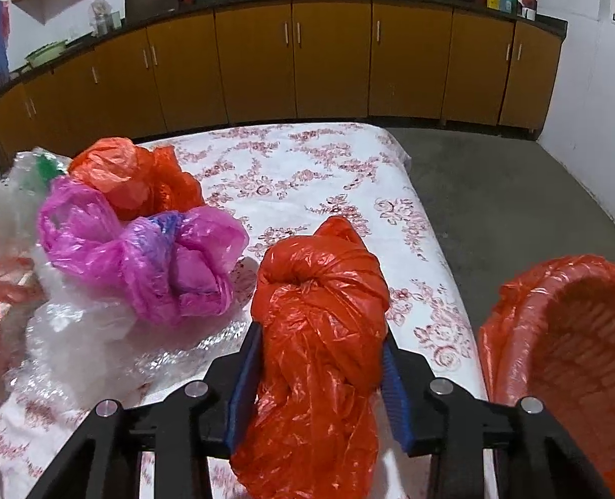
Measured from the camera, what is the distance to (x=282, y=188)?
0.296 metres

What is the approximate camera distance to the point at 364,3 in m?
1.102

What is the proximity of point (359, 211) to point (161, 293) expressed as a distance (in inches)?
6.86

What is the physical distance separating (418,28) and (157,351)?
5.372ft

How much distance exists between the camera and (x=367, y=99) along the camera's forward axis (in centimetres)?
146.5

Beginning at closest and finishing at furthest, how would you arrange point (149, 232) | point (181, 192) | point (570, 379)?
point (149, 232) < point (181, 192) < point (570, 379)

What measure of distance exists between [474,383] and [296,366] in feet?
0.397

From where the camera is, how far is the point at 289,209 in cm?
27.0

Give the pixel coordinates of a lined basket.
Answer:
(614,377)

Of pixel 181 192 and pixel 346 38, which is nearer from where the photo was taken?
pixel 181 192

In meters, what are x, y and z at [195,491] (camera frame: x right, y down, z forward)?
(-0.022, 0.045, 0.043)

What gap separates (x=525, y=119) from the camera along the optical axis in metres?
1.431

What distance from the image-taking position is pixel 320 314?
0.099 meters

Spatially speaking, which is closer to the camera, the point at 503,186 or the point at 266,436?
the point at 266,436

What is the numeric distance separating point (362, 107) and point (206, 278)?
1.572 m

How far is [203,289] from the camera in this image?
0.164 metres

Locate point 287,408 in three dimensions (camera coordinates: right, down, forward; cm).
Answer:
(-0.6, 4.8, 8.5)

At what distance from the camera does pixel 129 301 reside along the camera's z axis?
14.2 cm

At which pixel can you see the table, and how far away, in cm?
(320,160), 32.8 cm
